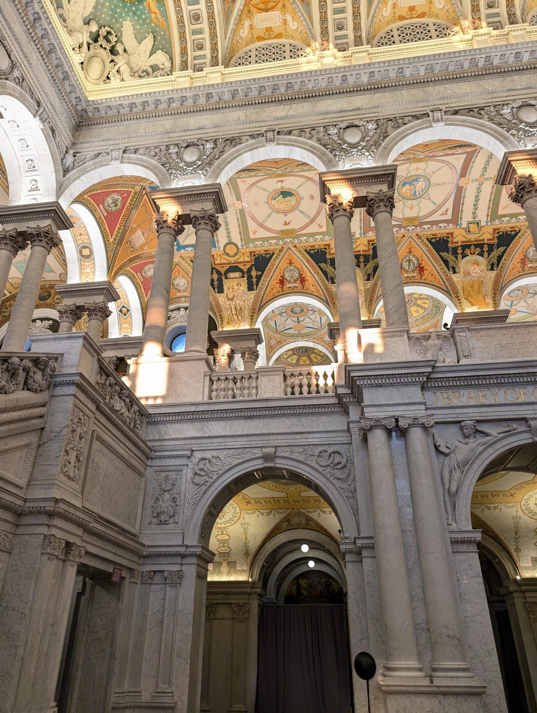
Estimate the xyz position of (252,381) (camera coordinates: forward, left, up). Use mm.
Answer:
(9266, 266, -403)

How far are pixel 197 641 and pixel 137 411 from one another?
334 cm

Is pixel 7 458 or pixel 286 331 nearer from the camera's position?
pixel 7 458

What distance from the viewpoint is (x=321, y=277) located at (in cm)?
1720

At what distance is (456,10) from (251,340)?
9.61 metres

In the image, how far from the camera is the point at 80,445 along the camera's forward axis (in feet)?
21.0

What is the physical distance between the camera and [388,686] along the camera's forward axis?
6117mm

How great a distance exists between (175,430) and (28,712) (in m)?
4.36

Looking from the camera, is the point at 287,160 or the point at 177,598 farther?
the point at 287,160

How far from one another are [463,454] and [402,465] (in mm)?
877

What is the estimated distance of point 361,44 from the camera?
520 inches

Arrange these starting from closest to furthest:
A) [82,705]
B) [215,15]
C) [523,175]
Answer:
[82,705] < [523,175] < [215,15]

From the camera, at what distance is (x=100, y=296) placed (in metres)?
14.1

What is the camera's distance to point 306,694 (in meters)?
12.6

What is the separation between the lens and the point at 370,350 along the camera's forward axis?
28.6 feet

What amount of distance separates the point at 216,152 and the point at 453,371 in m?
7.27

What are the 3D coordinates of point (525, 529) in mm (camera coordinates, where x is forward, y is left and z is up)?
(11445, -5206, -3502)

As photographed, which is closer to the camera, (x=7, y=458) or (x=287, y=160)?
(x=7, y=458)

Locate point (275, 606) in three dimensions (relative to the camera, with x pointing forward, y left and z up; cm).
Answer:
(1368, -17, -604)

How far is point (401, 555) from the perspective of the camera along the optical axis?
685cm

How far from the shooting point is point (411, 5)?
1341 cm

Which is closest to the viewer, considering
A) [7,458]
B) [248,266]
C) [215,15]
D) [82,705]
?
[7,458]

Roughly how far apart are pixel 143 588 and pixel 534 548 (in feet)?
26.5
